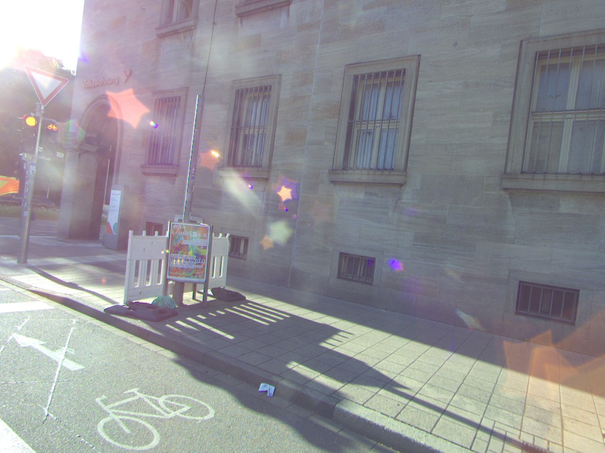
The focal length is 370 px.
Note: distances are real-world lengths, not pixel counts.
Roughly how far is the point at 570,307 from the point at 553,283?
469mm

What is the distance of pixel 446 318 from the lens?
6.39 meters

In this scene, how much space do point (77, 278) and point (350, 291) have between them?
551cm

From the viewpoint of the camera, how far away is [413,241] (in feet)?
22.6

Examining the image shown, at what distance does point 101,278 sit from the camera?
7776mm

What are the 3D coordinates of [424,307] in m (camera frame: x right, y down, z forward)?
(2.22, 1.43, 6.64)

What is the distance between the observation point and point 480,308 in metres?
6.15

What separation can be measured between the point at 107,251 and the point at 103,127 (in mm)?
5361

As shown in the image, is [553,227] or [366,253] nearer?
[553,227]

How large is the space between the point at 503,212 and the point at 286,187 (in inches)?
180

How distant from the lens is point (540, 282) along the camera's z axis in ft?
18.6

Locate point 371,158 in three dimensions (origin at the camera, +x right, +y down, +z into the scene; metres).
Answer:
(1.40, -1.32, 7.50)

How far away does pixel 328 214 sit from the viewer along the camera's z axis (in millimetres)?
7964

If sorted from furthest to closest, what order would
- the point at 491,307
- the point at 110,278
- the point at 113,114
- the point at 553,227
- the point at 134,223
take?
the point at 113,114 > the point at 134,223 > the point at 110,278 > the point at 491,307 > the point at 553,227

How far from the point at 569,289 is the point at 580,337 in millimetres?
729

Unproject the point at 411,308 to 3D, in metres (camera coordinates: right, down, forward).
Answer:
(2.03, 1.46, 6.75)

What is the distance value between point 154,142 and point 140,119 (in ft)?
3.35

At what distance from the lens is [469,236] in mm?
6315

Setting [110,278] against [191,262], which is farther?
[110,278]

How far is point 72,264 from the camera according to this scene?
9.22m

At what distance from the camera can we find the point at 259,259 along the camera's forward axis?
8934mm

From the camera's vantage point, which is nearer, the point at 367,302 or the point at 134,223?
the point at 367,302

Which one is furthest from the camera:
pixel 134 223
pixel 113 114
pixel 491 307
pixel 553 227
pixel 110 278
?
pixel 113 114
